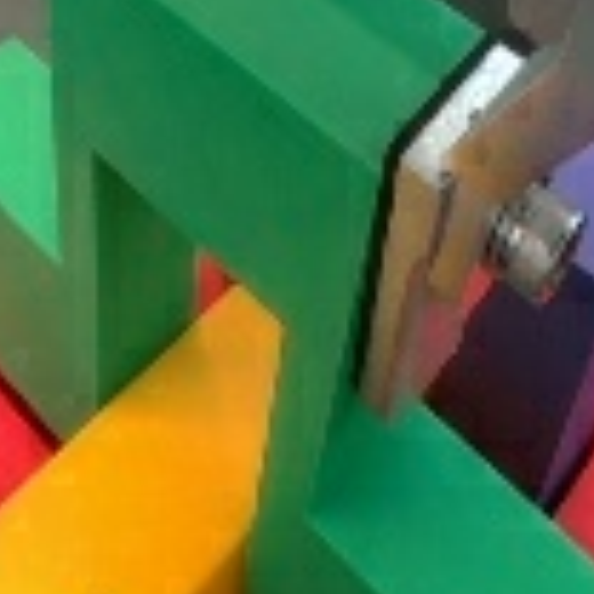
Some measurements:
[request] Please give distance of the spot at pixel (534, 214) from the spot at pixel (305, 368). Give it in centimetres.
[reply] The real-world distance between the spot at pixel (534, 214) and the spot at pixel (305, 368) is approximately 3.6 centimeters.
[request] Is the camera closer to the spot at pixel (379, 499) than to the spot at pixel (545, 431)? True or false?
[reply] True
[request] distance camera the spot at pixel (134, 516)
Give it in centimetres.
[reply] The distance from the camera to the spot at pixel (134, 516) comes out to 16.5 centimeters.
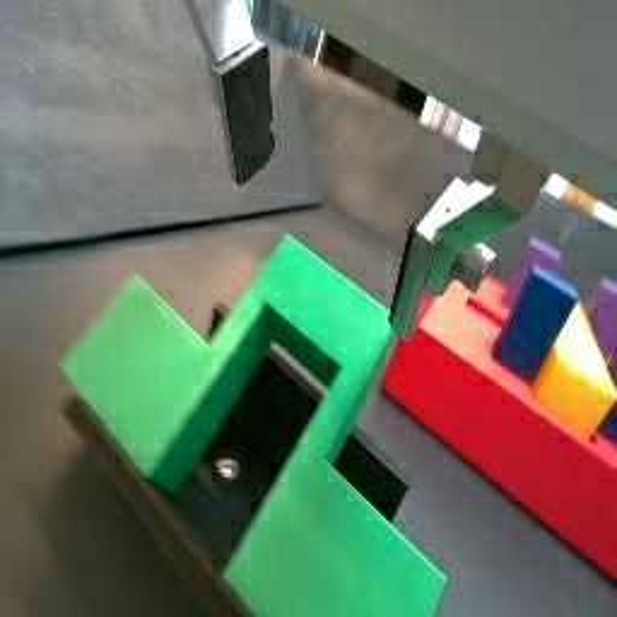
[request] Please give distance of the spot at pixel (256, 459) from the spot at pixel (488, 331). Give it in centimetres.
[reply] The real-world distance between the spot at pixel (256, 459) and the spot at pixel (488, 331) is approximately 22.7 centimeters.
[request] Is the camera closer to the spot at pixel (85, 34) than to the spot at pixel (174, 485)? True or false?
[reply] False
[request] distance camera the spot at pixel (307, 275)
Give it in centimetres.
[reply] The distance from the camera to the spot at pixel (307, 275) comes out to 17.2 centimeters.
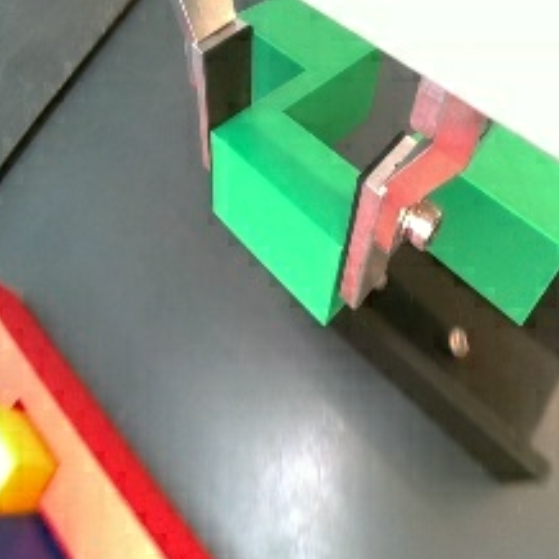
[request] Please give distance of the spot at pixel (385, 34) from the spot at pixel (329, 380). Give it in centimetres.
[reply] The real-world distance between the spot at pixel (385, 34) and the spot at pixel (329, 380) is approximately 17.9 centimeters.
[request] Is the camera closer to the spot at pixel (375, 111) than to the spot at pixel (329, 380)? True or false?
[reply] False
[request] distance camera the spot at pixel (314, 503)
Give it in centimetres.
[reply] The distance from the camera to the spot at pixel (314, 503) comes out to 21.8 centimeters.
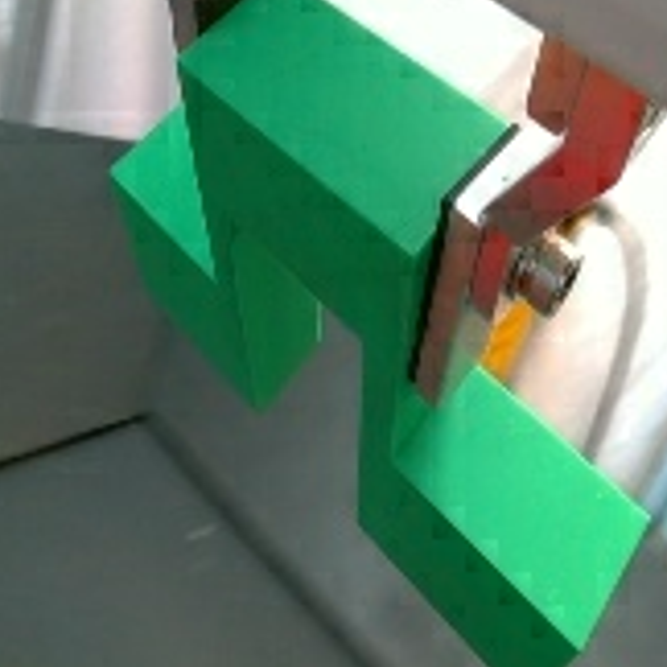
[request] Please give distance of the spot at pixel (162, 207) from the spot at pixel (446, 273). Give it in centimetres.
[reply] The real-world distance between the spot at pixel (162, 207) and the spot at pixel (446, 273) is approximately 10.0 centimeters.
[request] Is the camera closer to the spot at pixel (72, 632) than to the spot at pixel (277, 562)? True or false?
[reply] True
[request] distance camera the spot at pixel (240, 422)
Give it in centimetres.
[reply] The distance from the camera to the spot at pixel (240, 422) comes out to 59.8 centimeters.
